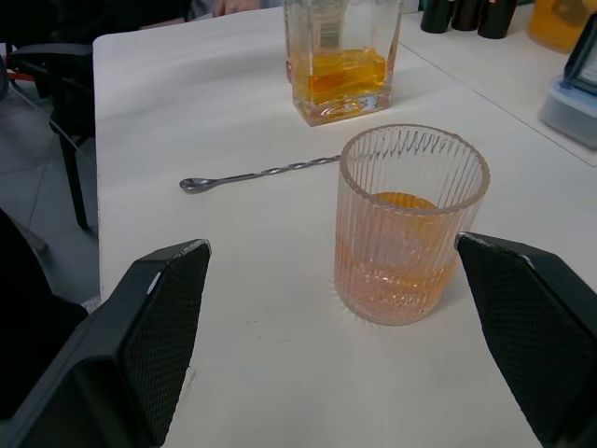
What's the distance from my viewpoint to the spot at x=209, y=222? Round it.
Estimated at 0.28 m.
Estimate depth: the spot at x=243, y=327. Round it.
That's 0.22 m.
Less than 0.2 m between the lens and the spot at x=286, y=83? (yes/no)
No.
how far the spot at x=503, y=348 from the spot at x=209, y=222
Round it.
Roughly 0.23 m in a straight line.
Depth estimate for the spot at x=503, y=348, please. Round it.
That's 0.08 m.
